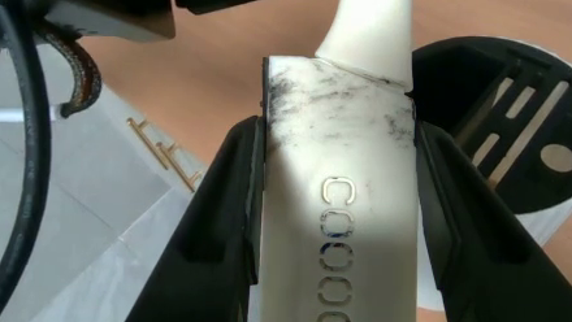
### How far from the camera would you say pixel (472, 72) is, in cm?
30.2 cm

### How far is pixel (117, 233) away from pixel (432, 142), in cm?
139.0 cm

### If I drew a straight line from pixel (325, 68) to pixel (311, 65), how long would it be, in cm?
0.5 cm

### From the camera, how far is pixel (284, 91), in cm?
13.8 cm

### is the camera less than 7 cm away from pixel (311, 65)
No

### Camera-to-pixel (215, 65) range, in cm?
66.6 cm

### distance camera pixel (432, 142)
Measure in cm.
12.1 cm

